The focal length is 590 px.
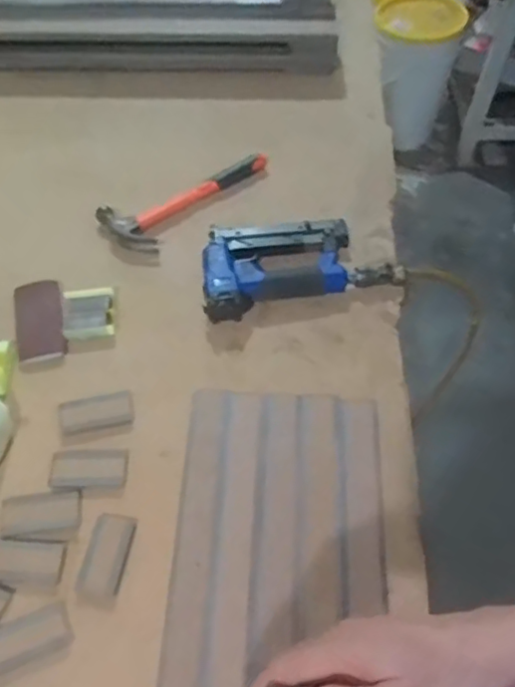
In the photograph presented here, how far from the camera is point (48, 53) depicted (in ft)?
3.627

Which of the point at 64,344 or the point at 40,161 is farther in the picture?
the point at 40,161

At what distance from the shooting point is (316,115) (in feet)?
3.136

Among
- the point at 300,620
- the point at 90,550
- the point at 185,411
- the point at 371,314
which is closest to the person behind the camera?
the point at 300,620

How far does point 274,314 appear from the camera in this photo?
0.742 m

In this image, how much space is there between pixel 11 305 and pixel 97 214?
0.589 feet

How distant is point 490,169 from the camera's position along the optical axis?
2.405 m

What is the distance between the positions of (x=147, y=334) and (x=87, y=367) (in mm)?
84

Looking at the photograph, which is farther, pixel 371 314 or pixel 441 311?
pixel 441 311

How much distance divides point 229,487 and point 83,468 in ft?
0.538

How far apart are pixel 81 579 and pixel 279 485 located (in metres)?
0.216

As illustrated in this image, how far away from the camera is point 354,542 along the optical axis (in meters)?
0.548

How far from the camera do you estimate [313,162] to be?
921 mm

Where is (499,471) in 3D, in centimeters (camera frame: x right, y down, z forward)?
(65.4, 35.5, 160.9)

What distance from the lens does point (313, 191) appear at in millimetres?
904

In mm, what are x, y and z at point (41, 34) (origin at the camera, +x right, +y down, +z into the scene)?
(-376, -518, 1109)

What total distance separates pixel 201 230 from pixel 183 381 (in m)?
0.245

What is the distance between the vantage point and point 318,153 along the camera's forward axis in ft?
3.060

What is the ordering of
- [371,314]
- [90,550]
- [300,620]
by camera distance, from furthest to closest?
[371,314] → [90,550] → [300,620]

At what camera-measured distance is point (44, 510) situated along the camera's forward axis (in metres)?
0.579

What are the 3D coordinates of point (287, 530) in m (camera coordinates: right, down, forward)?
(0.029, 0.180, 0.547)

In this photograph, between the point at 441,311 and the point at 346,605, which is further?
the point at 441,311

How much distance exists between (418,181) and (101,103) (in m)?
1.588
